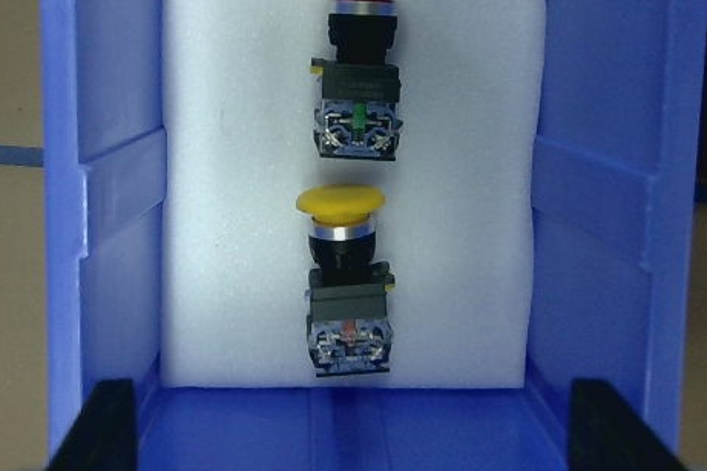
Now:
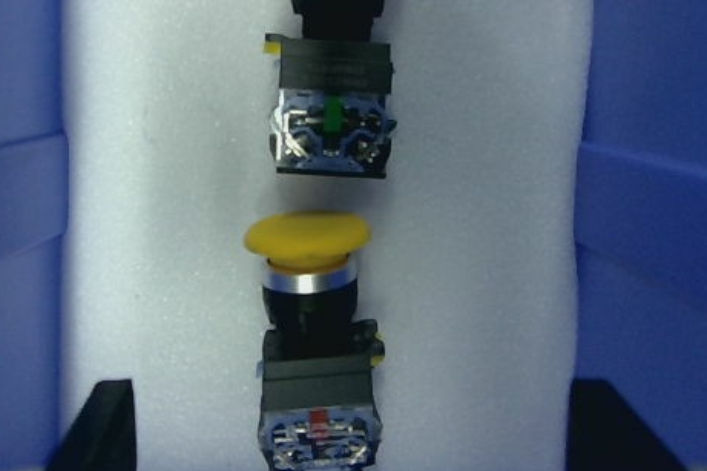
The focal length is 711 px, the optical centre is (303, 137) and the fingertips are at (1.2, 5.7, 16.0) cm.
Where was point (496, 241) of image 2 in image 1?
[474, 206]
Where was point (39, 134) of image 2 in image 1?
[152, 129]
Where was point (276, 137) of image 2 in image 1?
[319, 132]
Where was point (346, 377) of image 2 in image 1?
[368, 298]
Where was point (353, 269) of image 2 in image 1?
[372, 224]
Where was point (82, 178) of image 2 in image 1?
[177, 160]
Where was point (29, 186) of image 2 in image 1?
[148, 166]
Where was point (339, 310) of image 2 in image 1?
[363, 253]
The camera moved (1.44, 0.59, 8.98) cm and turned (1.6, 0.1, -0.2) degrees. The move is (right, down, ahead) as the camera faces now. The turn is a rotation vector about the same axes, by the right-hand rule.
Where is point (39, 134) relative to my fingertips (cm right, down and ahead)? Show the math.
Match in image 1: (152, 129)
Lens distortion: small
With the camera's turn undone = (152, 129) rotated by (-1.6, -0.1, 0.2) degrees = (151, 148)
Parallax in x = 151 - 39 = 112 px
Pixels from centre = 151 - 303 = -152 px
Depth = (focal length · move right - pixels from centre · move ahead) / parallax = (711 · 1.44 - (-152) · 8.98) / 112 = (1023.84 - (-1364.96)) / 112 = 2388.8 / 112 = 21.3 cm
Right of the camera = (x - centre x) · depth / focal length = (39 - 303) · 21.3 / 711 = -7.9 cm
Down from the camera = (y - centre y) · depth / focal length = (134 - 137) · 21.3 / 711 = -0.1 cm
From the fingertips = (right, down, depth) - fingertips = (-7.9, -0.1, 21.3) - (1.2, 5.7, 16.0) = (-9.1, -5.8, 5.3) cm
Between the fingers? no
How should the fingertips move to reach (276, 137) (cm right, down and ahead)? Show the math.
Match in image 1: (319, 132)
Lens distortion: small
With the camera's turn undone = (319, 132) rotated by (-1.6, -0.1, 0.2) degrees = (318, 152)
Parallax in x = 318 - 276 = 42 px
Pixels from centre = 318 - 303 = 15 px
Depth = (focal length · move right - pixels from centre · move ahead) / parallax = (711 · 1.44 - 15 · 8.98) / 42 = (1023.84 - 134.7) / 42 = 889.14 / 42 = 21.2 cm
Right of the camera = (x - centre x) · depth / focal length = (276 - 303) · 21.2 / 711 = -0.8 cm
Down from the camera = (y - centre y) · depth / focal length = (137 - 137) · 21.2 / 711 = 0.0 cm
From the fingertips = (right, down, depth) - fingertips = (-0.8, 0.0, 21.2) - (1.2, 5.7, 16.0) = (-2.0, -5.7, 5.2) cm
Between the fingers? no
